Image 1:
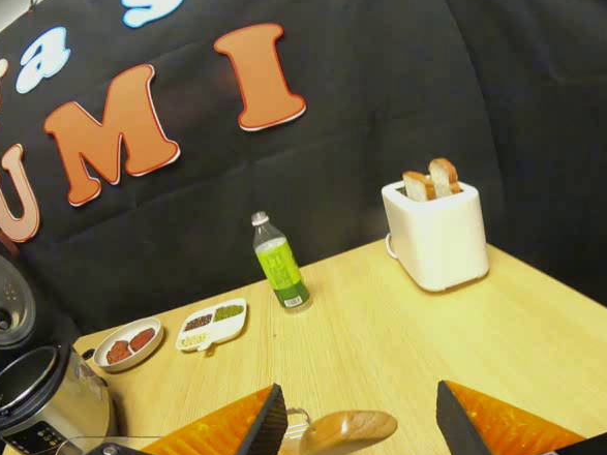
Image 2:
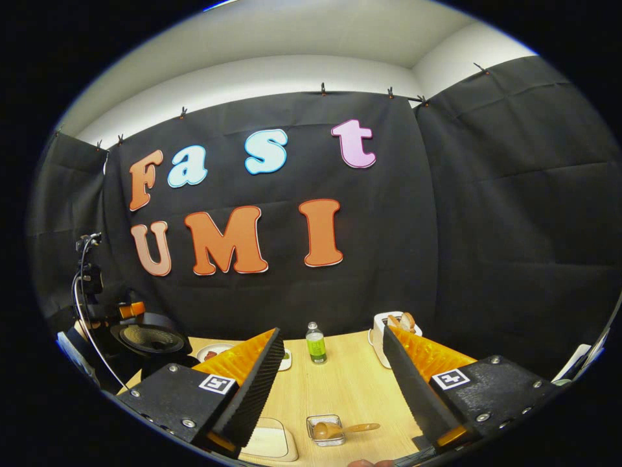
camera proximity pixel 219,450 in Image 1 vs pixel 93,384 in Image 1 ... Pixel 219,450 in Image 1.
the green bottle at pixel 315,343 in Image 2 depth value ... 0.57 meters.
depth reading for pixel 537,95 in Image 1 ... 0.53 meters.
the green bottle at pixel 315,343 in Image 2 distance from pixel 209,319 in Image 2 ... 0.55 meters.
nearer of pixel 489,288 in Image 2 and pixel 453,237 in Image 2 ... Pixel 489,288 in Image 2.
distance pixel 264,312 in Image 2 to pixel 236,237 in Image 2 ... 0.37 meters.
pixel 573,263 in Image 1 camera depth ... 0.57 meters.
